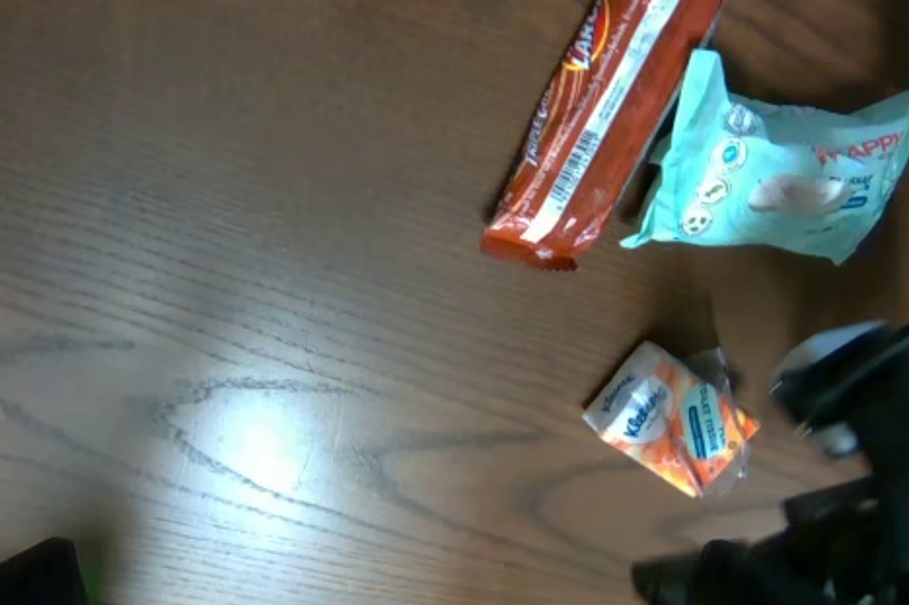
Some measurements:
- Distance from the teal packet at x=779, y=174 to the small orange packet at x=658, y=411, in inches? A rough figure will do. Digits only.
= 5
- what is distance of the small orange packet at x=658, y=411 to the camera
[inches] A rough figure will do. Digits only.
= 12
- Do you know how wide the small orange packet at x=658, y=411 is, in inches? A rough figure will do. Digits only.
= 2
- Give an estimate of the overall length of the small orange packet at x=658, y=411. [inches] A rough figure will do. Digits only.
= 3
